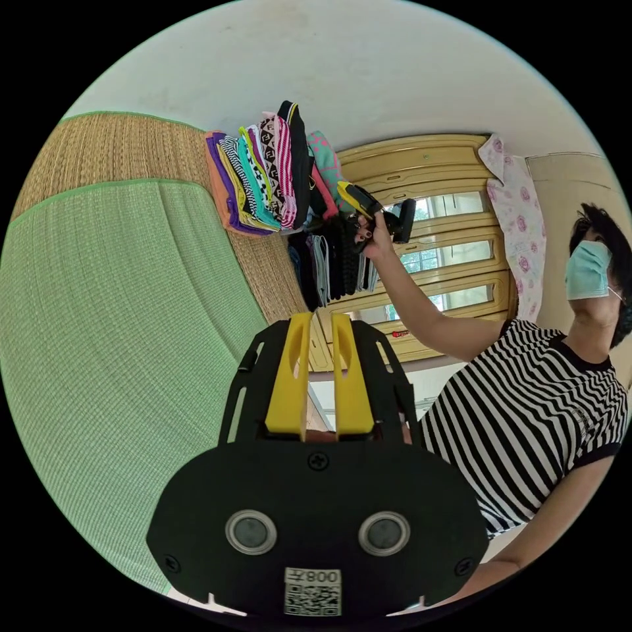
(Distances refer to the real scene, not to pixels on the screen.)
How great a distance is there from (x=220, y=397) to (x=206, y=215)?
486 millimetres

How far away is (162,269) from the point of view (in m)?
0.30

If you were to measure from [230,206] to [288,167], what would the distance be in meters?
0.20

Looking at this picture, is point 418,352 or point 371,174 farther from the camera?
point 418,352

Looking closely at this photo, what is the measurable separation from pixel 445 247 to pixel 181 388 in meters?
1.59

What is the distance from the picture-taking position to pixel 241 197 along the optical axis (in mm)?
438

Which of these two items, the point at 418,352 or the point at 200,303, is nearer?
the point at 200,303

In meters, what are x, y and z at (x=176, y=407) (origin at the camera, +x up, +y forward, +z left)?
(-0.169, 0.276, 0.286)

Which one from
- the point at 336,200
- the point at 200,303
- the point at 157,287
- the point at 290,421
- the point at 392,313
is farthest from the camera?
the point at 392,313

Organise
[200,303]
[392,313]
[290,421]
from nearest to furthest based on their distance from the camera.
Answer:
[290,421]
[200,303]
[392,313]

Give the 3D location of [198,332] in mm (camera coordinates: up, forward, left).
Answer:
(-25, 369, 278)

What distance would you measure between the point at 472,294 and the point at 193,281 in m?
1.77

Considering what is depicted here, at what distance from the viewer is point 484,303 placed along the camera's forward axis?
1195mm

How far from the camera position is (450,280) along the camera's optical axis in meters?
1.19

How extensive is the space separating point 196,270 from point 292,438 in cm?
46.4

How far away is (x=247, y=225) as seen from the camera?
0.52 metres

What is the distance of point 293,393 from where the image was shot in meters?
0.07

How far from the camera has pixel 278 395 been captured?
0.239 feet

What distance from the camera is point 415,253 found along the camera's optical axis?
1.16m

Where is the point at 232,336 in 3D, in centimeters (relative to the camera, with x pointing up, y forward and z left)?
(-4.0, 46.8, 23.9)

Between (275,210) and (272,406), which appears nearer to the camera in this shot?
(272,406)

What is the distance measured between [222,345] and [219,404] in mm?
148

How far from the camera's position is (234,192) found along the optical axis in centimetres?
43.0
